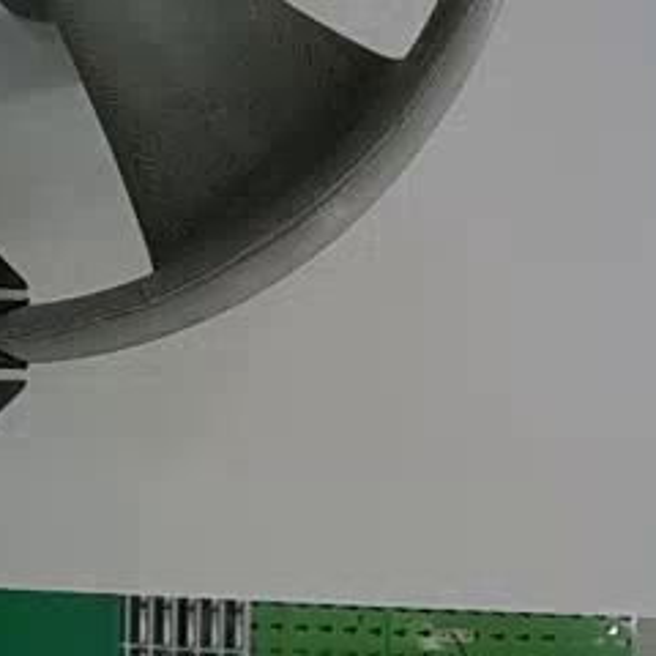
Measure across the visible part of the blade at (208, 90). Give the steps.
Real size: about 6.8 cm
Edge pixels: (107, 133), (341, 35)
Size in pixels = sqrt((341 - 107)^2 + (133 - 35)^2) = 254 px
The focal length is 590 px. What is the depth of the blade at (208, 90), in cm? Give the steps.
Depth = focal length * real size / size in pixels = 590 * 6.8 / 254 = 15.8 cm
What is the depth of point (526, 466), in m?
0.30
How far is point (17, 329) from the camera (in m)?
0.14
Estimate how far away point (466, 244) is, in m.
0.30
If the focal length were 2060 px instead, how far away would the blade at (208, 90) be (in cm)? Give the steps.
Depth = focal length * real size / size in pixels = 2060 * 6.8 / 254 = 55.1 cm
